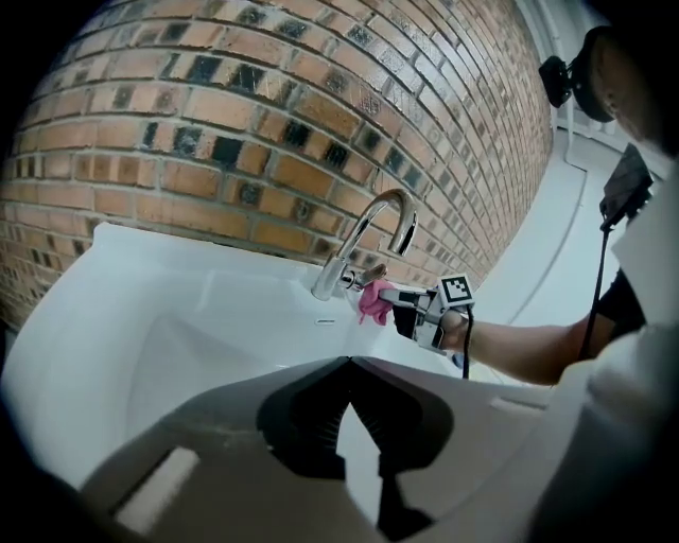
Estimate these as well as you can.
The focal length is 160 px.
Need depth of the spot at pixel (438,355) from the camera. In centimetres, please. 39.0 centimetres from the camera.
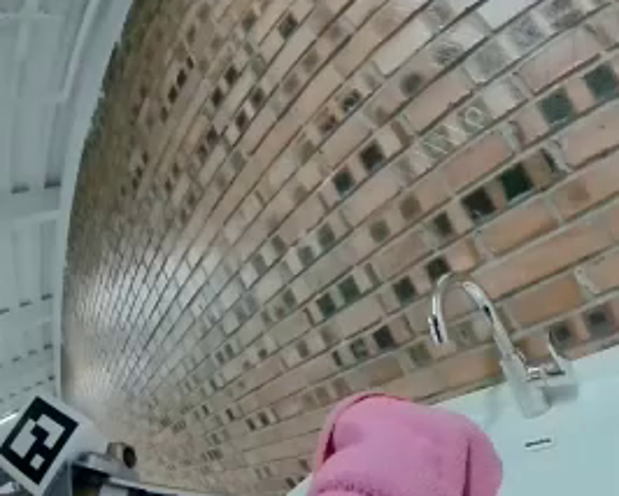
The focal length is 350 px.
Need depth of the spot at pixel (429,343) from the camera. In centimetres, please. 61.6 centimetres from the camera.
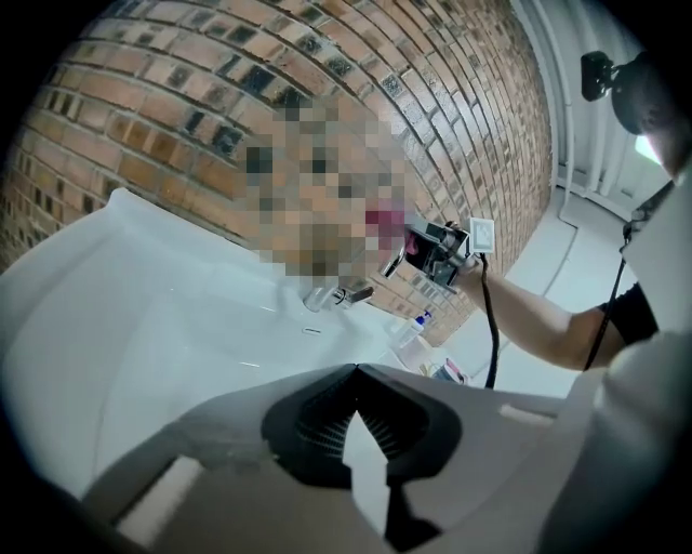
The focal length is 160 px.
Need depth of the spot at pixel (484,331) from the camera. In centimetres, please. 104.3 centimetres from the camera.
